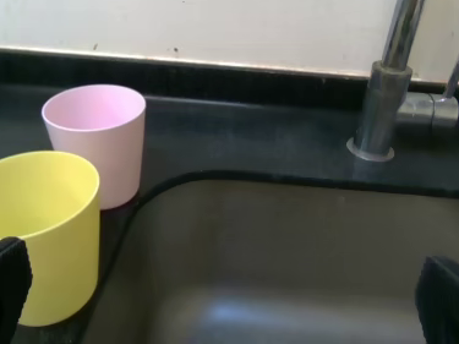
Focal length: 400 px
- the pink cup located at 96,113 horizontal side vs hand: Left
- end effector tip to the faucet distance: 0.333 m
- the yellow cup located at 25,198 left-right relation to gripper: Left
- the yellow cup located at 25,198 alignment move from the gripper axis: Left 0.128 m, then down 0.083 m
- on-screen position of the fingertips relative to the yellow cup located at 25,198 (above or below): Below
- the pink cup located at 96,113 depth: 0.340 m
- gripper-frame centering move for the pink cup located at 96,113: Left 0.113 m, then down 0.074 m
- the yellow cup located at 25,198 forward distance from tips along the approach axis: 0.130 m
